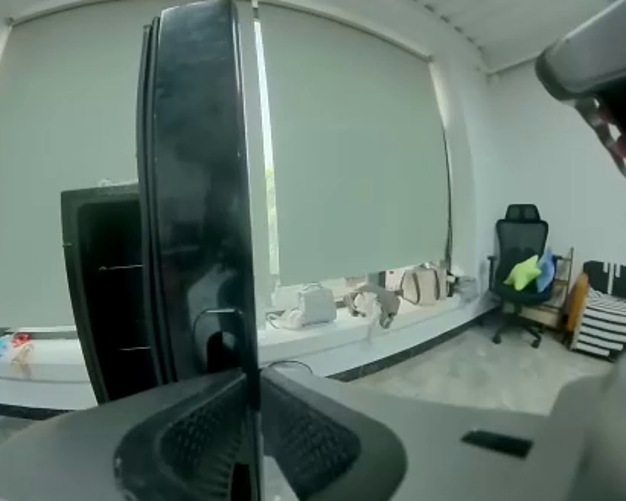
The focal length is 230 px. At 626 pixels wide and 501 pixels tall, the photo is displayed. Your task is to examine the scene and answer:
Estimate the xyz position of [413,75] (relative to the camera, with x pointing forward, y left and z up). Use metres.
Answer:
(1.820, -0.980, 1.533)

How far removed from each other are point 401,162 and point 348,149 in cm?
50.8

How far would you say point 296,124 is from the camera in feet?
4.25

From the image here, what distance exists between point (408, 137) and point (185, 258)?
2.08 meters

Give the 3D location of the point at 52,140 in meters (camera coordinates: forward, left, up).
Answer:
(0.638, 1.282, 0.609)

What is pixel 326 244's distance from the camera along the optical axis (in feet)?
4.74

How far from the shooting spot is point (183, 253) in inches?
3.66

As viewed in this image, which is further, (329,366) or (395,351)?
(395,351)

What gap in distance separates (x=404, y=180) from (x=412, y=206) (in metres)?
0.21

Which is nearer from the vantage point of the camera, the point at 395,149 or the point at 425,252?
the point at 395,149

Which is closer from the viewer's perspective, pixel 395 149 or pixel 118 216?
pixel 118 216

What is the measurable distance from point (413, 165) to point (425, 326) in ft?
4.00

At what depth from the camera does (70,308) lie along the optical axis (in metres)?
0.75

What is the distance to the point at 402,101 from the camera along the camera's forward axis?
173.8cm

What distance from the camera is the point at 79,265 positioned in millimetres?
296

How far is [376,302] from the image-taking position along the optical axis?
141.0 centimetres

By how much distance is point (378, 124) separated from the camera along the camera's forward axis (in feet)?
5.27

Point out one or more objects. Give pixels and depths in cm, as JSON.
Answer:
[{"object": "fridge door", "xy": [198, 198], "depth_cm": 9.3}]
